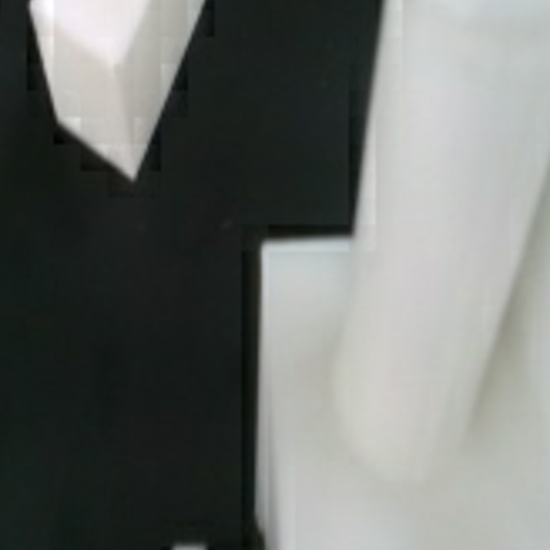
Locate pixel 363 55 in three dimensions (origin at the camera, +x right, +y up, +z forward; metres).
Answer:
(0.032, 0.045, 0.197)

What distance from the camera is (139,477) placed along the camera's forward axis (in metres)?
0.149

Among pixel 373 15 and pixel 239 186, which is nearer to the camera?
pixel 239 186

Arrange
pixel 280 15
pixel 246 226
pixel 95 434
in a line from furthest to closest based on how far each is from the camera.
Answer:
1. pixel 280 15
2. pixel 246 226
3. pixel 95 434

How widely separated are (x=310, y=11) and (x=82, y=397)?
11.3 centimetres

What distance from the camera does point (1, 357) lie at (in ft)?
0.509

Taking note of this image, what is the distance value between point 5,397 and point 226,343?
0.216ft

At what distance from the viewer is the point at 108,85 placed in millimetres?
155

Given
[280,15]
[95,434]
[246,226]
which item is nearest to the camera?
[95,434]

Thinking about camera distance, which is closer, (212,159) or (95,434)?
(95,434)

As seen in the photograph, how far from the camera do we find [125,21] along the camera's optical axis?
15.4 centimetres

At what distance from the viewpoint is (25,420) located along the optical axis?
0.494 ft

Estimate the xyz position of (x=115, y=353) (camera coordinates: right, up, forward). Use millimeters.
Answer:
(-48, -13, 158)

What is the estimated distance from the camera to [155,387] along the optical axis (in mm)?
157

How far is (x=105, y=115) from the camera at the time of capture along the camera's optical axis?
6.43 inches

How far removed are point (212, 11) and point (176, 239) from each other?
56mm

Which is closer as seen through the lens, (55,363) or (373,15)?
(55,363)

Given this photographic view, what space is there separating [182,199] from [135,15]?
1.43 inches

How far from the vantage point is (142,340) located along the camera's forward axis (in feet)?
0.526

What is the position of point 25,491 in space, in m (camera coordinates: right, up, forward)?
(-0.070, -0.034, 0.145)

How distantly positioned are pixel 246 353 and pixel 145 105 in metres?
0.056

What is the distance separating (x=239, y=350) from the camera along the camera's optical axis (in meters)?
0.162

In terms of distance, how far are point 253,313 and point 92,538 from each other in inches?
2.35
